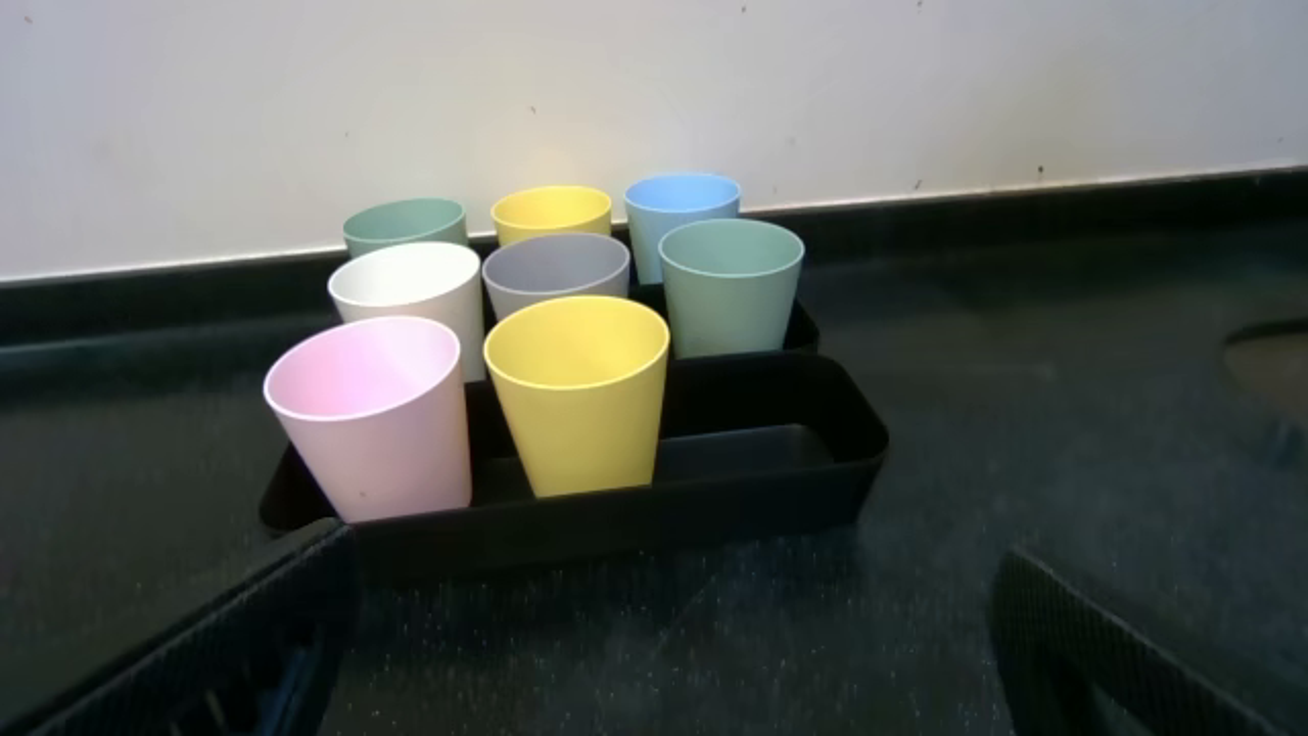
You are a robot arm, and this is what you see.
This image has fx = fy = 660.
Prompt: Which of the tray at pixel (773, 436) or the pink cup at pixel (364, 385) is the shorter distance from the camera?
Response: pink cup

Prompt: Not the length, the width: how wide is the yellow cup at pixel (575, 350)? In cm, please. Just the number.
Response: 6.3

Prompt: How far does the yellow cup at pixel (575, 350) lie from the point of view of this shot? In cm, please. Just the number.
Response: 30.1

